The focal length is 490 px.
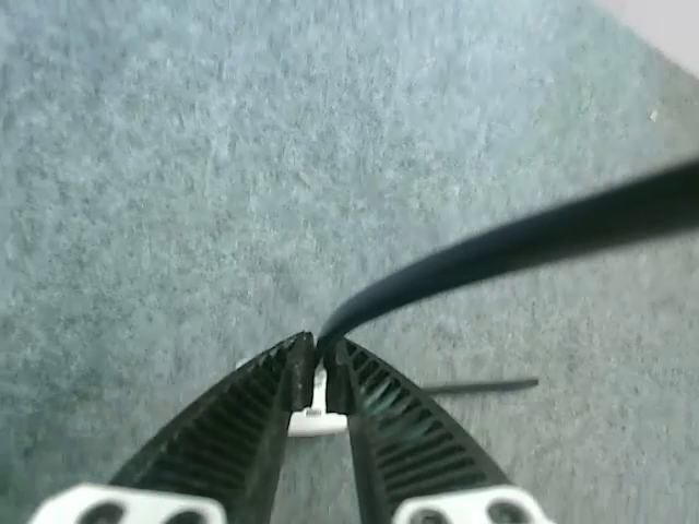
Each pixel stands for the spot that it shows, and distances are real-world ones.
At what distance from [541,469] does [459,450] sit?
234 millimetres

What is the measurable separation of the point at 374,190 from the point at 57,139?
15.0cm

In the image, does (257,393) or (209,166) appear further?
(209,166)

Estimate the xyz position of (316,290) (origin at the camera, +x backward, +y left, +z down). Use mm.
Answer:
(-245, 22, 14)

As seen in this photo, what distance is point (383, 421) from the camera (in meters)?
0.098

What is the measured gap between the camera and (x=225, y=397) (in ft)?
0.331

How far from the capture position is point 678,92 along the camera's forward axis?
17.90 inches

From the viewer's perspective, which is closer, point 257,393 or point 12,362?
point 257,393

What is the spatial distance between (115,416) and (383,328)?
0.422 ft

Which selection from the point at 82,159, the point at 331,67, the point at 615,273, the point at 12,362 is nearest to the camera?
the point at 12,362

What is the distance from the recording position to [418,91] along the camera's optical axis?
0.305m

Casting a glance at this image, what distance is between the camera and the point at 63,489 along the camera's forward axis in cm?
18.2

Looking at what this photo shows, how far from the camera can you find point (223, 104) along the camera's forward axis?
0.243 meters

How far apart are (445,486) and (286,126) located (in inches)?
8.36

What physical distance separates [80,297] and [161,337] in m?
0.035

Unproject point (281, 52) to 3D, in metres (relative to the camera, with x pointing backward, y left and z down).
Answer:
(-0.265, 0.043, -0.112)

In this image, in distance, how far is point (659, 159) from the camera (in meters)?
0.414

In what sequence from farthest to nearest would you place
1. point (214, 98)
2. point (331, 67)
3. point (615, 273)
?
point (615, 273)
point (331, 67)
point (214, 98)

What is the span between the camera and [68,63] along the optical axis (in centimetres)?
21.4

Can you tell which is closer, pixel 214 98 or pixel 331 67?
pixel 214 98

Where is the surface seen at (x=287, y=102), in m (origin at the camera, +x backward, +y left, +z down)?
(-0.260, 0.038, -0.085)

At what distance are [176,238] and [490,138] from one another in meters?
0.211

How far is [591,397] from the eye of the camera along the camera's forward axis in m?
0.320
